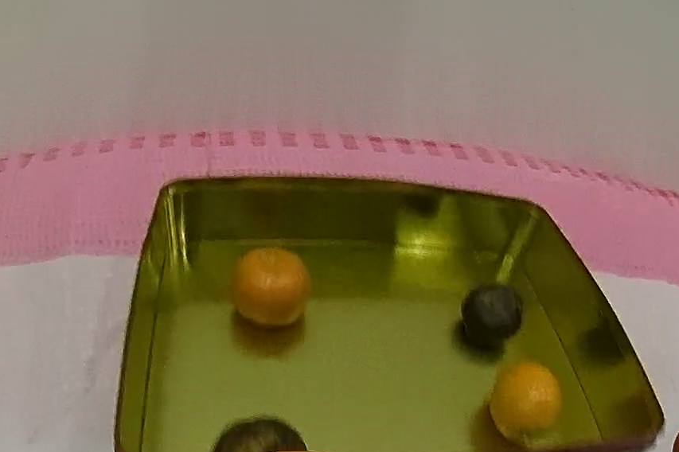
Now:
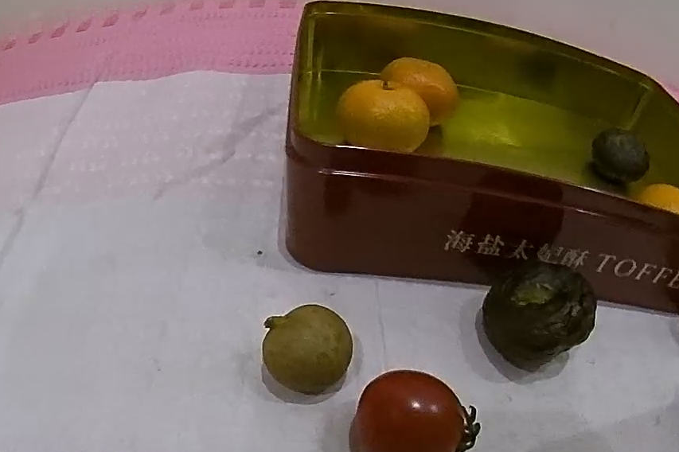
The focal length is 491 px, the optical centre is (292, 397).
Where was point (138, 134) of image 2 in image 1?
[14, 351]
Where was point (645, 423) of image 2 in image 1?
out of view
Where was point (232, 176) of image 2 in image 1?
[94, 412]
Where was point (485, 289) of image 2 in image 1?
out of view
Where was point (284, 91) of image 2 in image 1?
hidden
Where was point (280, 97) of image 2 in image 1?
hidden
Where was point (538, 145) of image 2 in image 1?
[405, 313]
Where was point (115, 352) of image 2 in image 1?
out of view
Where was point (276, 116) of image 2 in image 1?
hidden
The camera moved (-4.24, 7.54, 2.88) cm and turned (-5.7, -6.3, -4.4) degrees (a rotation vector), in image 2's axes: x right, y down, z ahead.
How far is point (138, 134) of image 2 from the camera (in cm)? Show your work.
Match in image 1: (14, 351)
Lens distortion: too large to triangulate
Estimated depth: about 21.7 cm
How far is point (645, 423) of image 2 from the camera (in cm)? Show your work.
Match in image 1: out of view, so can't triangulate
Estimated depth: about 14.3 cm
